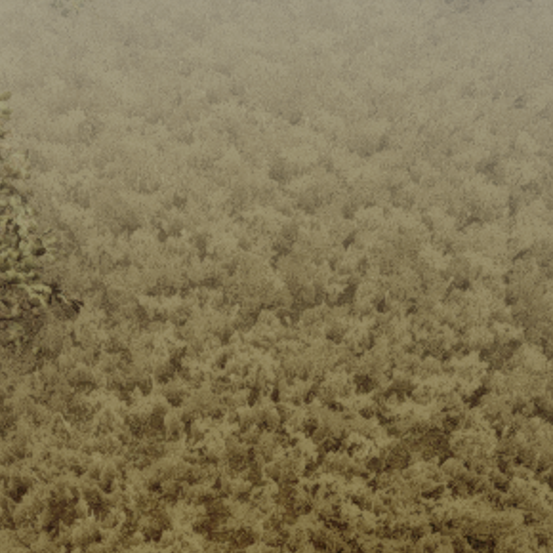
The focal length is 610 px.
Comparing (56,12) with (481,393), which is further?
(56,12)

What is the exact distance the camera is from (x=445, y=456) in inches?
289

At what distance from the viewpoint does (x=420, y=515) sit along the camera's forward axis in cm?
628

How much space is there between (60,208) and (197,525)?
535 cm

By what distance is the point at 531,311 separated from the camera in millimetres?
9204

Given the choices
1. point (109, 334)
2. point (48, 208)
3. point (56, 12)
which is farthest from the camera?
point (56, 12)

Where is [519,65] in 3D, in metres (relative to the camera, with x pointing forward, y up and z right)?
(16.27, 4.90, 5.86)

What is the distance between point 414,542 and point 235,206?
20.7 feet

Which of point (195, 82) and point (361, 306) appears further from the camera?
point (195, 82)

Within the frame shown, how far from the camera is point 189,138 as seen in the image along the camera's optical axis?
12229mm

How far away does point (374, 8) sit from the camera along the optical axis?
16777 mm

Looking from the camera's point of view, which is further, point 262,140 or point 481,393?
point 262,140

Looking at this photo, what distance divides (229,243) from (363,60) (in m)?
7.26

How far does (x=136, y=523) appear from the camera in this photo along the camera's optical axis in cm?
620

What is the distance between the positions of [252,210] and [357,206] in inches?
76.3

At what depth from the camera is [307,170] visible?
1099 centimetres

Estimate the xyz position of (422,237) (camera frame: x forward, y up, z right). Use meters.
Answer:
(10.12, 0.54, 2.31)

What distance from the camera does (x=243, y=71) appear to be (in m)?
13.7

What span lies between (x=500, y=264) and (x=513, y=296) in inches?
23.2

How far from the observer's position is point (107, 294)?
8.83 metres

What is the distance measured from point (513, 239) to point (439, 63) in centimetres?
553

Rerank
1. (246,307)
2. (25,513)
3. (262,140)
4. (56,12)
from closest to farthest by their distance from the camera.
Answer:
(25,513) → (246,307) → (262,140) → (56,12)

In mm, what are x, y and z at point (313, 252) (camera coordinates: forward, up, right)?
(9586, 291, 550)
